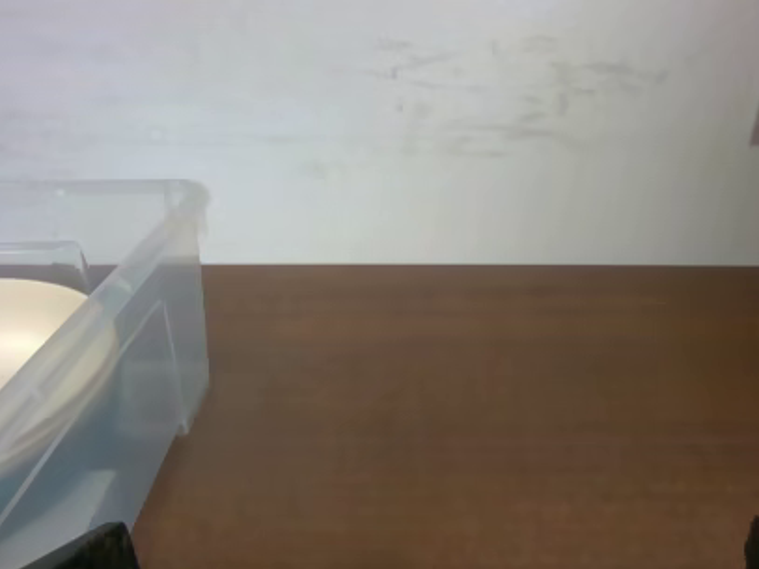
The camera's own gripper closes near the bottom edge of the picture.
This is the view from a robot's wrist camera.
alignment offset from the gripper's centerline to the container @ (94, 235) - 22 centimetres left, then 3 centimetres down
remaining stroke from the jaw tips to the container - 31 centimetres
